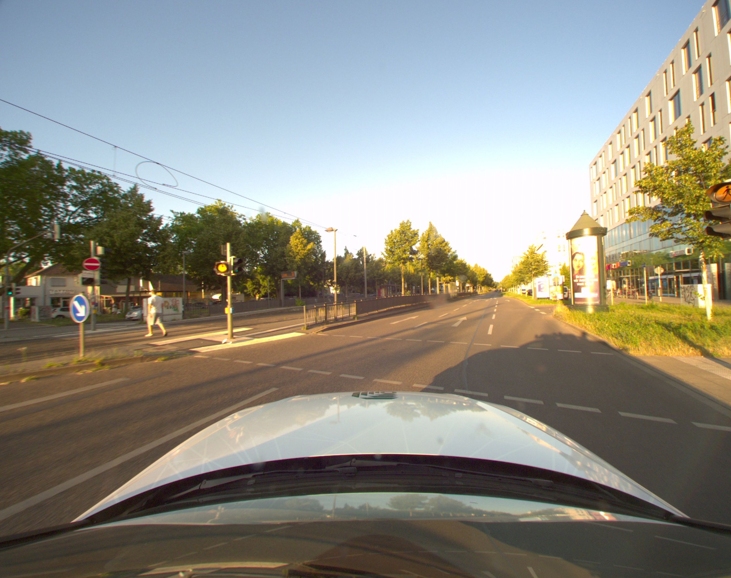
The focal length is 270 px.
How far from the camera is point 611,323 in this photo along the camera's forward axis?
9330mm

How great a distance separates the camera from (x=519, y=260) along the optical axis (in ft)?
121

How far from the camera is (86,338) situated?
1053 centimetres

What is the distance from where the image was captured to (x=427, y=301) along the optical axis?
2942cm

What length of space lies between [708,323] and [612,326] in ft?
6.84

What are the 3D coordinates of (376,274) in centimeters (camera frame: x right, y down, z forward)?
(100, -224, 4670)

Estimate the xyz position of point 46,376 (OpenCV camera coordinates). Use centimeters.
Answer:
(-623, 170, 527)

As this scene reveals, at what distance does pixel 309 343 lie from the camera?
8.53m

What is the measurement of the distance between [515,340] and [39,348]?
14.6 meters

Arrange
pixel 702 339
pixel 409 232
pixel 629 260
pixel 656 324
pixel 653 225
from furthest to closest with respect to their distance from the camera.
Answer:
1. pixel 629 260
2. pixel 409 232
3. pixel 653 225
4. pixel 656 324
5. pixel 702 339

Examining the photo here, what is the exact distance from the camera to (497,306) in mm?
26207

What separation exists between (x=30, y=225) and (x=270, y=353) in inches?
1364

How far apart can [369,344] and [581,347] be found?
5836 millimetres

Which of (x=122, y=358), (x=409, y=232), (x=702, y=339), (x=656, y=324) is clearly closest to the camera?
(x=122, y=358)

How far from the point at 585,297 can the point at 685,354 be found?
860cm

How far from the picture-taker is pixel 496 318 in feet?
50.5

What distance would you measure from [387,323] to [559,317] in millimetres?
9031

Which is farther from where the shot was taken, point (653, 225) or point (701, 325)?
point (653, 225)

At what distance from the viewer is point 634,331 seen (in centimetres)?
786

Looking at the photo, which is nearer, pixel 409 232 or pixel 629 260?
pixel 409 232

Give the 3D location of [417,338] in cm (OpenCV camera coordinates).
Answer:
(155, 166, 900)

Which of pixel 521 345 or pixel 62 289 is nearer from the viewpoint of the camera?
pixel 521 345

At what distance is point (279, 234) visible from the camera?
4363 centimetres
